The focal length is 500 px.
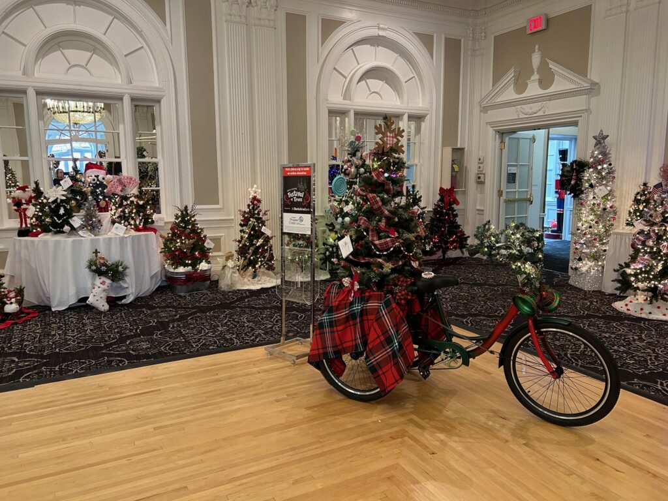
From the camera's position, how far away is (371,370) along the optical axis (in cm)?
311

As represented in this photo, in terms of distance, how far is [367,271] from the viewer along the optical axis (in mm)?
3303

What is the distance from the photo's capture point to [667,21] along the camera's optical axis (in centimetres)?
611

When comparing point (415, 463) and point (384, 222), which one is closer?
point (415, 463)

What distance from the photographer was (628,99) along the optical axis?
256 inches

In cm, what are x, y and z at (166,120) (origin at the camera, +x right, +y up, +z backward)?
(-229, 178, -689)

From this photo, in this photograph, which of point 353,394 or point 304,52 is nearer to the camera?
point 353,394

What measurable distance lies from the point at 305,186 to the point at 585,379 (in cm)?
248

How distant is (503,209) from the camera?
9062mm

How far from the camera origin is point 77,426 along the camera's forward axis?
296 centimetres

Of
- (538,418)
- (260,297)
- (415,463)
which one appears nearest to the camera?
(415,463)

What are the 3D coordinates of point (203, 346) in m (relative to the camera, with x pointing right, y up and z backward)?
(-1.14, -0.84, -4.38)

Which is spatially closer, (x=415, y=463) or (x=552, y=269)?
(x=415, y=463)

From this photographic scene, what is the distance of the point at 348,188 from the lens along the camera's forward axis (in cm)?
363

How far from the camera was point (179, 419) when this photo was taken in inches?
120

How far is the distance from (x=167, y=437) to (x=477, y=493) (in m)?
1.69

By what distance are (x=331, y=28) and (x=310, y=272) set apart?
521 centimetres

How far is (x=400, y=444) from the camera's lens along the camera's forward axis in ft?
9.07

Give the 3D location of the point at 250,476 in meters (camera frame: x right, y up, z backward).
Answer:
(-0.41, -1.11, -2.47)

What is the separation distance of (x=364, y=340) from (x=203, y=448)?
1142mm

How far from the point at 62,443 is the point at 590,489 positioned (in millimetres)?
2725

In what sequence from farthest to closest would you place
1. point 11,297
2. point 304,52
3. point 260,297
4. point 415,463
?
point 304,52 → point 260,297 → point 11,297 → point 415,463

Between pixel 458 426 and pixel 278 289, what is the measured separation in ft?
6.38
